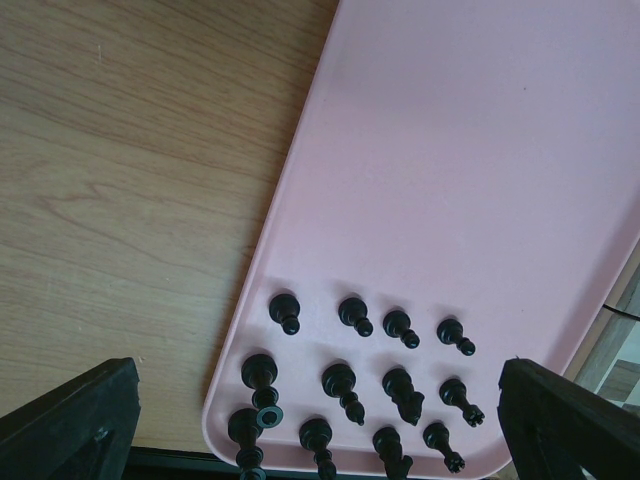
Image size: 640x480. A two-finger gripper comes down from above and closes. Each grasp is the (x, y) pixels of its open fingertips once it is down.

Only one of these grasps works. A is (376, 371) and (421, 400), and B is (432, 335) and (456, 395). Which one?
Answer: A

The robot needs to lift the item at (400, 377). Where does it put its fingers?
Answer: [[372, 405], [427, 367]]

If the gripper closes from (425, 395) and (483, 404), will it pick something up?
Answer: Yes

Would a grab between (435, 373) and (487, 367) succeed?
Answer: No

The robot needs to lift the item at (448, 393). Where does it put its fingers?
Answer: [[435, 413], [476, 378]]

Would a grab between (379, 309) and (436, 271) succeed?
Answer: No

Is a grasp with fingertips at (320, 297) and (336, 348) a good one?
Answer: No

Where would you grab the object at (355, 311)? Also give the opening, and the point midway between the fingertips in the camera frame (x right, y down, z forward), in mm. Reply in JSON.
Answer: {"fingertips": [[333, 271], [370, 351]], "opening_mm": 55, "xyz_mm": [19, 38, 207]}

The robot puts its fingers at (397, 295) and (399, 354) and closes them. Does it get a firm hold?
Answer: Yes

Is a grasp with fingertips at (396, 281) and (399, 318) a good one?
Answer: No

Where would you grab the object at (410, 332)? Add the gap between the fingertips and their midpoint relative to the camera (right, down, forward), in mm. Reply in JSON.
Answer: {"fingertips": [[398, 301], [398, 349]], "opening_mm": 31, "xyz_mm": [46, 47, 217]}

